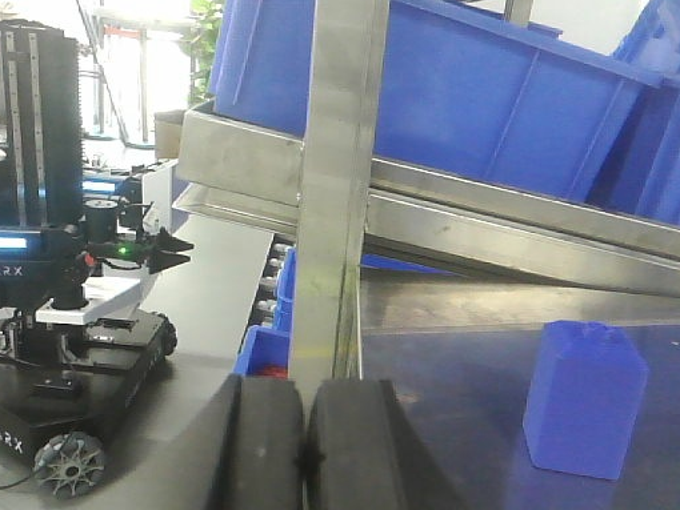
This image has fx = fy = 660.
I need the length of the deep blue bin located at column 590, row 380.
approx. 8.1 centimeters
The large blue bin located at column 488, row 100 to the deep blue bin located at column 590, row 380, how far?
approx. 43.9 centimeters
Work out which of the deep blue bin located at column 590, row 380 and the large blue bin located at column 488, row 100 is closer to the camera.
the deep blue bin
